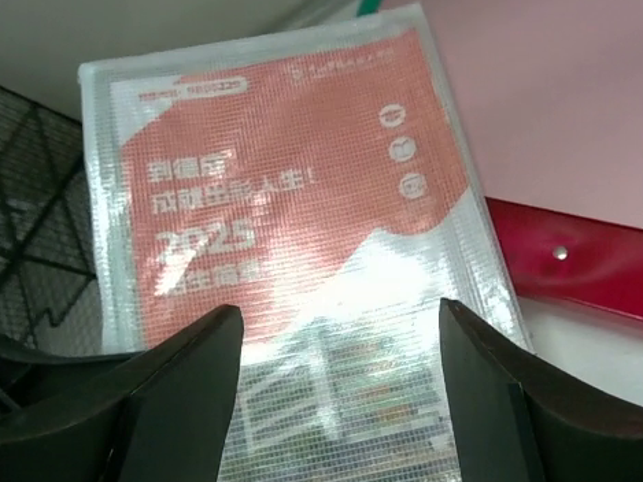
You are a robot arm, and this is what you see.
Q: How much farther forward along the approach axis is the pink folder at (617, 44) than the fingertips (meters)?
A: 0.20 meters
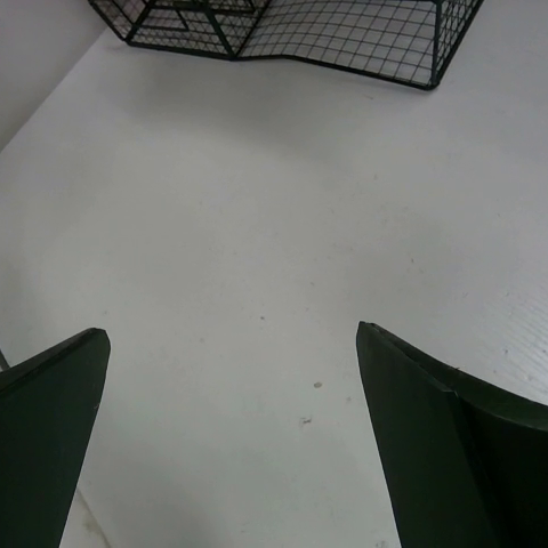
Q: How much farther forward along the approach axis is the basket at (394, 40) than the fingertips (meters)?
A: 0.34 meters
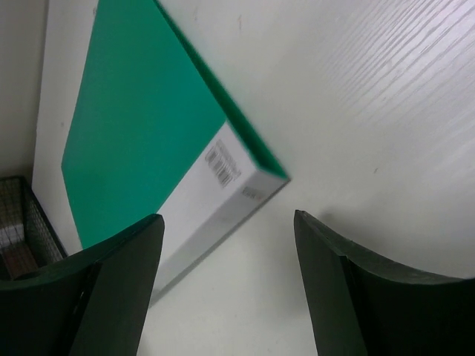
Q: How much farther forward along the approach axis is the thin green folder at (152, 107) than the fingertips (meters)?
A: 0.12 meters
